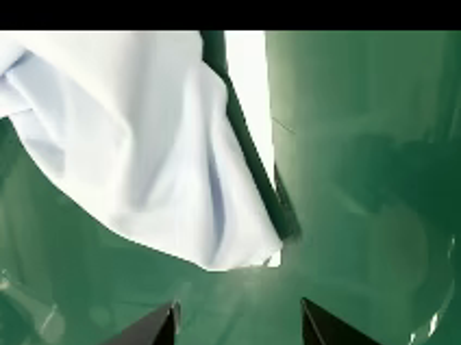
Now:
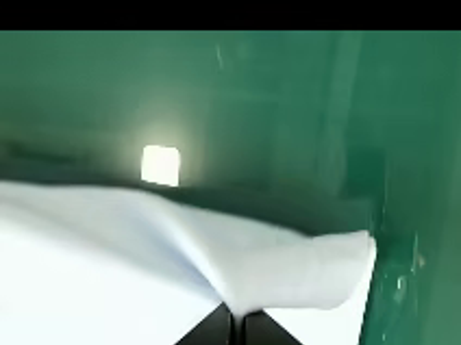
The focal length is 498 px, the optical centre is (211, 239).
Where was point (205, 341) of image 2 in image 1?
on the gripper
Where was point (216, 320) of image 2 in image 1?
on the gripper
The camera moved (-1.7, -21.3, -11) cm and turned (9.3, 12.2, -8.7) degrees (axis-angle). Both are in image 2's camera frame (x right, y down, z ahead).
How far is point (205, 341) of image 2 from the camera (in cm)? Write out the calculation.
Same point in image 1: it moves with the camera, so can't triangulate
Depth ≈ 13.2 cm
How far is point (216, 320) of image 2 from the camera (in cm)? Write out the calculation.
Same point in image 1: it moves with the camera, so can't triangulate
Depth ≈ 14.9 cm
